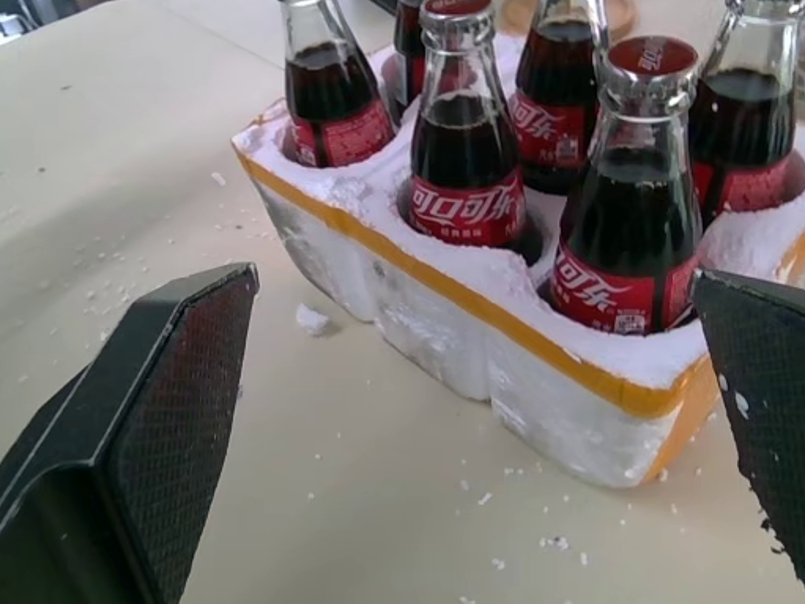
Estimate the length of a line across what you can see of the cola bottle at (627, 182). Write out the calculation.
Physical size ≈ 3.5 cm
Opposite edges: (582, 176), (693, 193)
Size in the image = sqrt((693 - 582)^2 + (193 - 176)^2) = 112 px
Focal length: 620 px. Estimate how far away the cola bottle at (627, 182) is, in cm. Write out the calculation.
Depth = focal length * physical size / size in the image = 620 * 3.5 / 112 = 19.4 cm
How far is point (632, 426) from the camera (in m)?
0.206
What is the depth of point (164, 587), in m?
0.066
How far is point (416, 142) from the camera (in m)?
0.249
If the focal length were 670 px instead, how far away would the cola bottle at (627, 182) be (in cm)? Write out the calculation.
Depth = focal length * physical size / size in the image = 670 * 3.5 / 112 = 20.9 cm
